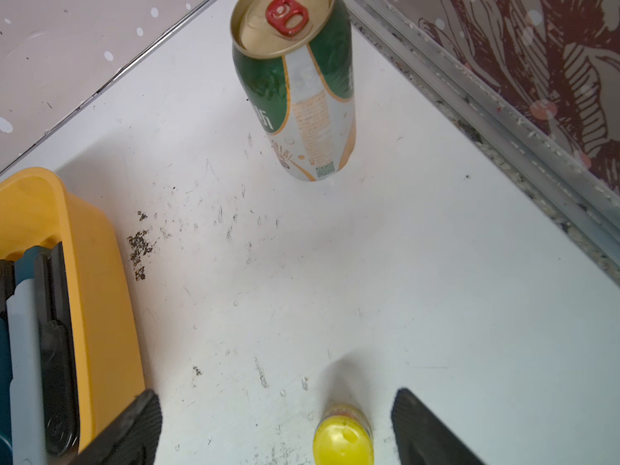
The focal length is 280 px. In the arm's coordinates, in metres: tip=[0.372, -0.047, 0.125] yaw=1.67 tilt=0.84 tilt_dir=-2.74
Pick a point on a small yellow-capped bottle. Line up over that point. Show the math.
Small yellow-capped bottle: at (342, 451)
Spot straight below the gripper: (327, 374)
Offset right in the picture ≈ 0.012 m
Offset up in the picture ≈ -0.033 m
Picture right, in the arm's axes = (cos(yaw), sin(yaw)) = (cos(1.67), sin(1.67)) = (-0.099, 0.995)
Picture up, in the arm's axes = (-sin(yaw), cos(yaw)) = (-0.995, -0.099)
Move = offset right × picture right + offset up × picture up = 0.012 × (-0.099, 0.995) + (-0.033) × (-0.995, -0.099) = (0.032, 0.015) m
Target = tip + move = (0.372, -0.047) + (0.032, 0.015) = (0.404, -0.032) m
Length of the move = √(0.032² + 0.015²) = 0.035 m
Lined up to begin with (within 0.02 m)? 0.035 ≥ 0.02, so no
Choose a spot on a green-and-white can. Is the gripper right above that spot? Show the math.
Green-and-white can: at (306, 108)
Spot straight below the gripper: (327, 374)
Offset right in the picture ≈ 0.008 m (measured in the arm's xy plane; from this camera angle, the point appears left of the landing spot)
Offset up in the picture ≈ 0.133 m
Picture right, in the arm's axes = (cos(yaw), sin(yaw)) = (cos(1.67), sin(1.67)) = (-0.099, 0.995)
Picture up, in the arm's axes = (-sin(yaw), cos(yaw)) = (-0.995, -0.099)
Move = offset right × picture right + offset up × picture up = 0.008 × (-0.099, 0.995) + 0.133 × (-0.995, -0.099) = (-0.133, -0.005) m
Target = tip + move = (0.372, -0.047) + (-0.133, -0.005) = (0.239, -0.052) m
Length of the move = √((-0.133)² + (-0.005)²) = 0.133 m
Lined up (within 0.02 m)? 0.133 ≥ 0.02, so no
